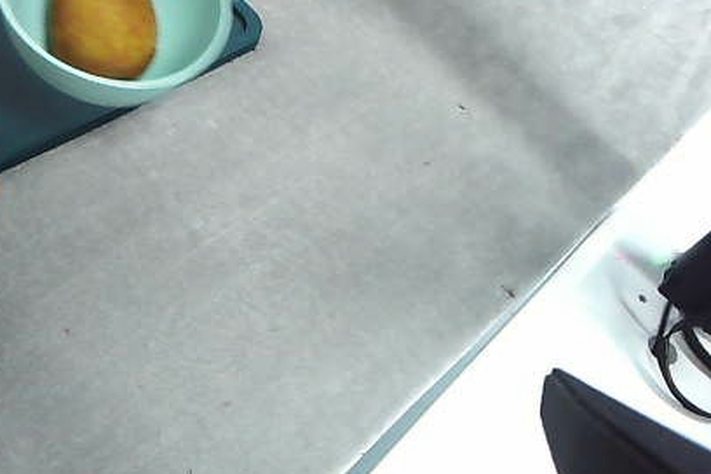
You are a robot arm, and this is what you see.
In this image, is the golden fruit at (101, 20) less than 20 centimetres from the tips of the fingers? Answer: No
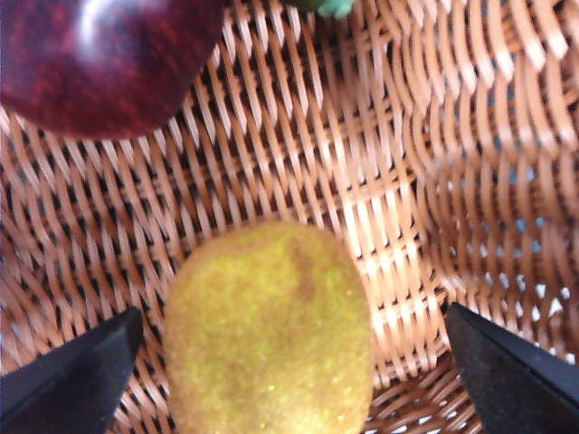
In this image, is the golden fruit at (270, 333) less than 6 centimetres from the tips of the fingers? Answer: Yes
